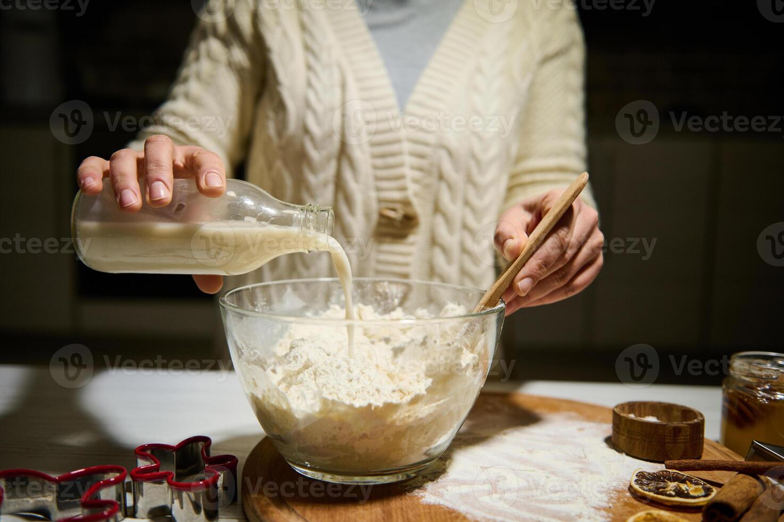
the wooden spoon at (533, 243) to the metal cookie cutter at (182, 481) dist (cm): 33.5
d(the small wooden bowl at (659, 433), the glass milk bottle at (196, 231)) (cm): 40.5
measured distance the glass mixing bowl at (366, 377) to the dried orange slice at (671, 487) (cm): 23.8
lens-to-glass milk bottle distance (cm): 66.3
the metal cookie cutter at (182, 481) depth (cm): 64.1
